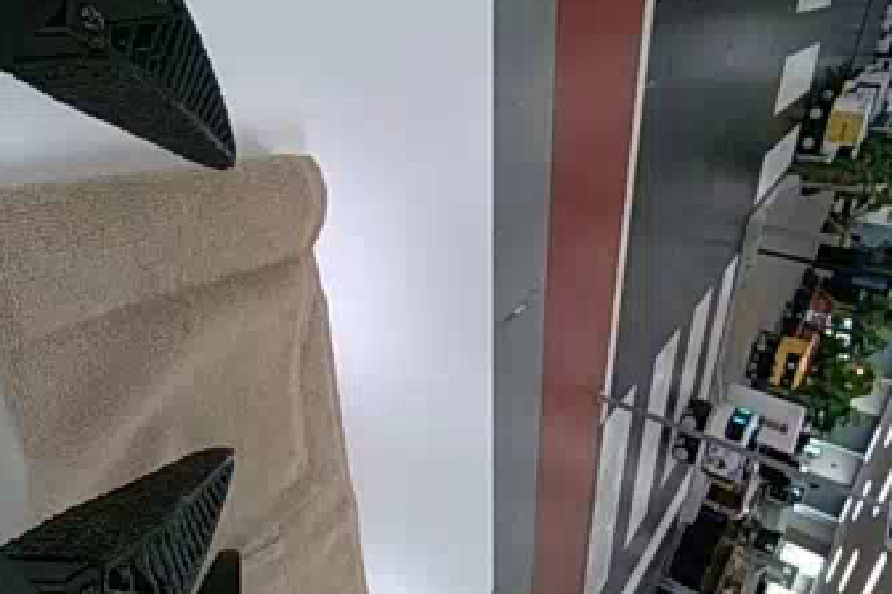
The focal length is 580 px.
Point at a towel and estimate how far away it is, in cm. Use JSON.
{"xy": [155, 303], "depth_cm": 29.9}
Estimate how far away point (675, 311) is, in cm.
473.2
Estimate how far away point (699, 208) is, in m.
4.489
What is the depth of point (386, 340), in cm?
49.0
